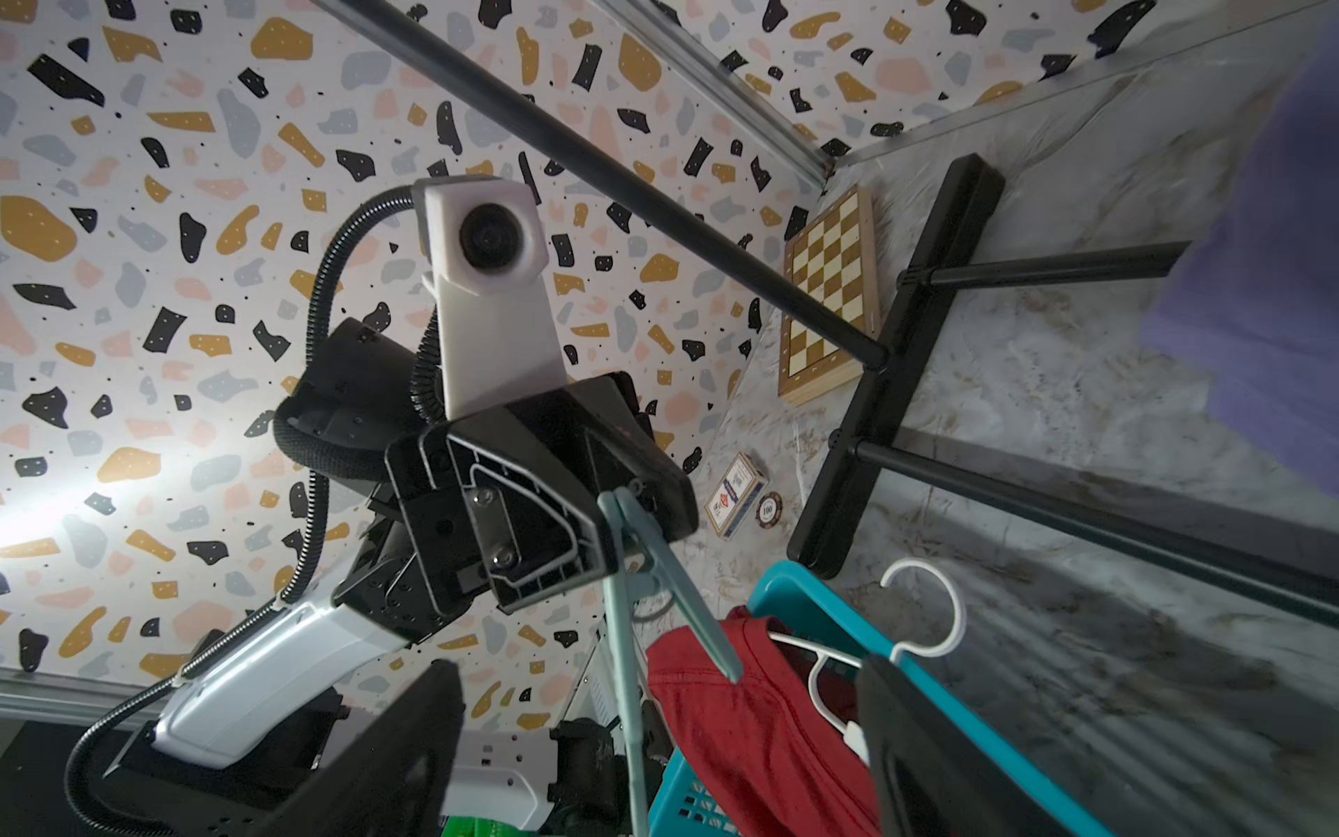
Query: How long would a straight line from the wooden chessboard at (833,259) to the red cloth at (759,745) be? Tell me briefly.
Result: 48 cm or so.
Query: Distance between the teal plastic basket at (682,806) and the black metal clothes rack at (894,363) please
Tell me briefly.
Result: About 39 cm apart.
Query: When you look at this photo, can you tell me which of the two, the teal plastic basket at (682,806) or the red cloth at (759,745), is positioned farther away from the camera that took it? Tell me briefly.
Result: Looks like the teal plastic basket.
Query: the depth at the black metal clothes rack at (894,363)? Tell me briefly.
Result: About 42 cm.
